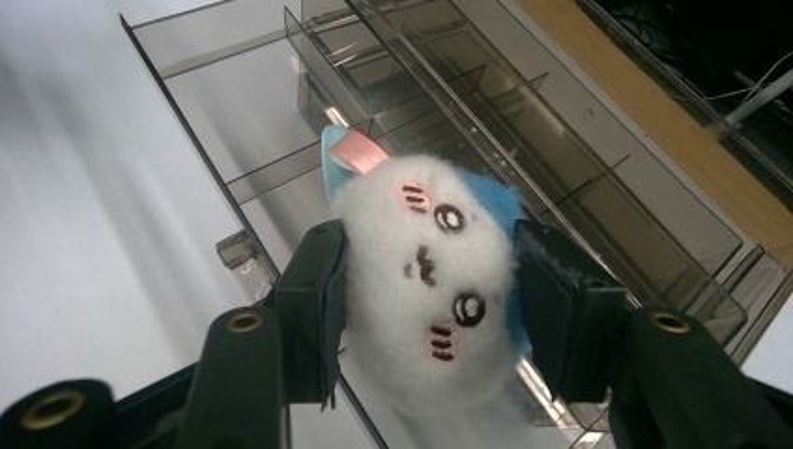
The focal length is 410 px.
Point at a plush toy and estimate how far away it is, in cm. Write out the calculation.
Location: (436, 335)
Opposite edges: (418, 156), (450, 410)
Size in pixels = sqrt((450 - 418)**2 + (410 - 156)**2) = 256 px
True size ~ 5.7 cm
Depth = focal length * true size / size in pixels = 410 * 5.7 / 256 = 9.1 cm
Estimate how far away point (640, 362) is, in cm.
6.1
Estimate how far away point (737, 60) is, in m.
1.374
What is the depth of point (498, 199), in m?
0.094
